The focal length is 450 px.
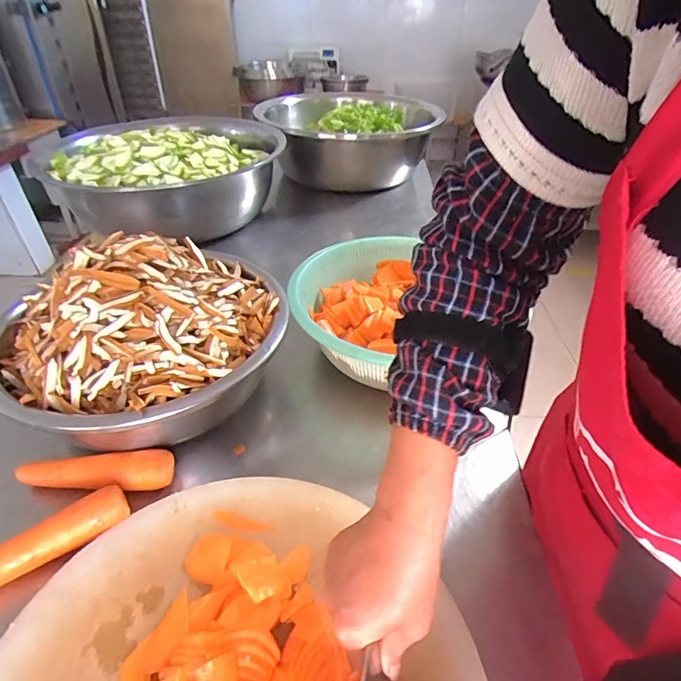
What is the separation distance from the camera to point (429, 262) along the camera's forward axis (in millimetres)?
326

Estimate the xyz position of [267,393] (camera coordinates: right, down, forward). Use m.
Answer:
(-0.104, 0.076, 0.641)

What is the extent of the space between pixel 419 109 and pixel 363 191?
377 millimetres

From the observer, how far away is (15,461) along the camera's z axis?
577mm

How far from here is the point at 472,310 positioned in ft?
1.00

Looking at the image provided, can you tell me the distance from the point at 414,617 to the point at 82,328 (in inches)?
17.02

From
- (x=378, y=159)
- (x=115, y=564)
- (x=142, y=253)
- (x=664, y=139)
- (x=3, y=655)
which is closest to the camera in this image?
(x=664, y=139)

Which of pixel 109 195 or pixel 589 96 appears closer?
pixel 589 96

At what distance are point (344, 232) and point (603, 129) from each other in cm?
95.4

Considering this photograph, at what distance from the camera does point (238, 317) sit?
1.946 feet

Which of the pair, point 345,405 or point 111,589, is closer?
point 111,589

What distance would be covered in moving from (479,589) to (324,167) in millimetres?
1021

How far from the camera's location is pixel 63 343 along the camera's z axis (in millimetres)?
506

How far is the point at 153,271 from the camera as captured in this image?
52.0 centimetres

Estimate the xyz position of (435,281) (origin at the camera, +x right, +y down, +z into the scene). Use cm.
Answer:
(6.7, -4.2, 31.7)

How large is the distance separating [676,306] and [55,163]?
46.66 inches

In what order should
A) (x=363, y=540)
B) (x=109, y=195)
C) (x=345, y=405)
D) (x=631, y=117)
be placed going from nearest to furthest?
(x=631, y=117)
(x=363, y=540)
(x=345, y=405)
(x=109, y=195)

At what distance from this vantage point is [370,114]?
1.35 meters

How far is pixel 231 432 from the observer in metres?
0.58

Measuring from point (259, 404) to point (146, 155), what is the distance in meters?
0.67

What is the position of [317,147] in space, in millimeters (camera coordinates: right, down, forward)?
(-62, -514, 1198)

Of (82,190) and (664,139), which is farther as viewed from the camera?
(82,190)

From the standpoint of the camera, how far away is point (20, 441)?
0.58m
